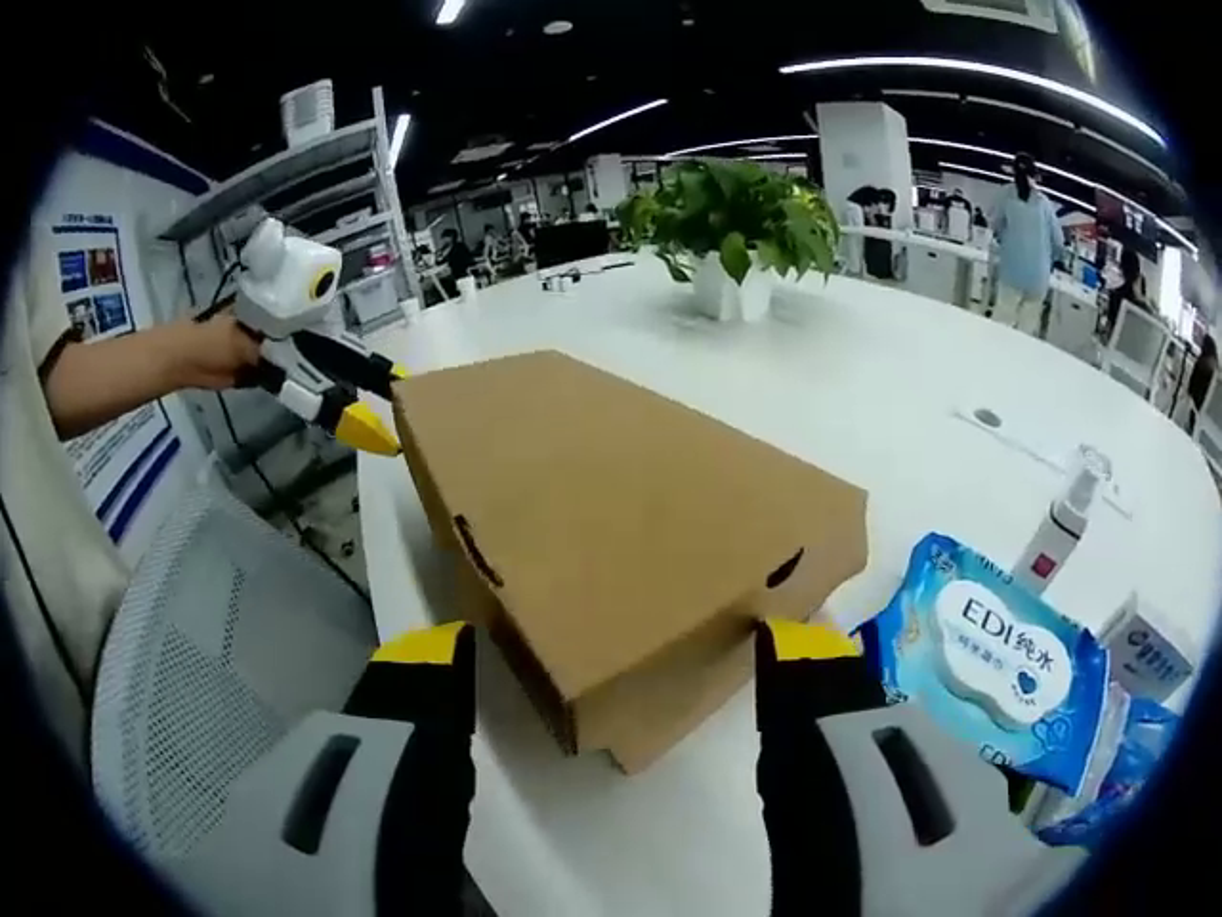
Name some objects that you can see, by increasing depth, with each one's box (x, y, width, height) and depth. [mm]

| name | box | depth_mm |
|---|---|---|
| green potted plant | [619, 160, 221, 161] | 520 |
| small white box | [346, 271, 53, 58] | 1788 |
| black computer monitor | [535, 220, 74, 49] | 2816 |

